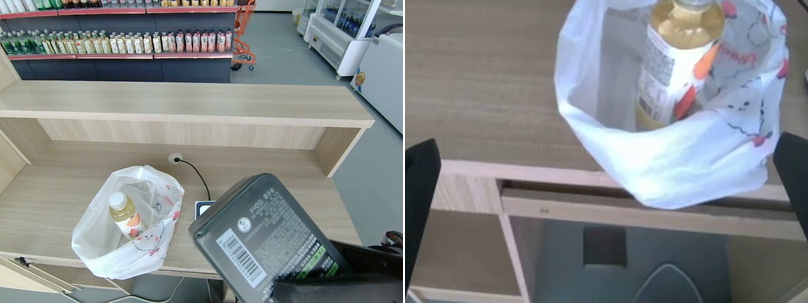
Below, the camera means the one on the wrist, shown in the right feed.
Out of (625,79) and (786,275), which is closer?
(625,79)

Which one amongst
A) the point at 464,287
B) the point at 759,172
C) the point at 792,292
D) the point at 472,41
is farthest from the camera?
the point at 464,287

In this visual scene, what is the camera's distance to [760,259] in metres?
0.961

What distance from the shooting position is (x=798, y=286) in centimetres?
79.0

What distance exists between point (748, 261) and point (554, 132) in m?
0.712

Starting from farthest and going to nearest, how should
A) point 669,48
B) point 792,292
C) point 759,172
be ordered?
point 792,292, point 759,172, point 669,48

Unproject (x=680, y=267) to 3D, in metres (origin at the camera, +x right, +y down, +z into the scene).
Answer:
(0.187, 0.297, 1.141)

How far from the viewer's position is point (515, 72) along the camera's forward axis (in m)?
0.537

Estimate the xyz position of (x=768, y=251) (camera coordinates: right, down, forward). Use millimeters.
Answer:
(329, 205, 928)

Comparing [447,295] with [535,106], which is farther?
[447,295]

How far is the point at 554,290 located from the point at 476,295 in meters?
0.201

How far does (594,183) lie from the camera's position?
0.478 metres

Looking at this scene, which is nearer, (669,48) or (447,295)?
(669,48)

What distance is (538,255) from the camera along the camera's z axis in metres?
1.101

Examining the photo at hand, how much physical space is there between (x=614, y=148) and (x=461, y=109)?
0.211m

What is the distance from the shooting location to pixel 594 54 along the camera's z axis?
18.93 inches

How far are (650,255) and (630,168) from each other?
812 millimetres

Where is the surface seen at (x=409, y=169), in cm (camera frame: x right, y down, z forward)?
(-4.9, 0.5, 10.6)

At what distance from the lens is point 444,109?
49.2 centimetres

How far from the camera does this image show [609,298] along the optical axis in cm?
107.9

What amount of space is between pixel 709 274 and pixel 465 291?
59.9 centimetres

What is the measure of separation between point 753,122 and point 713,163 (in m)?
0.064

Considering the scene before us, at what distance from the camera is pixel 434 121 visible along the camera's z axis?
0.481 meters
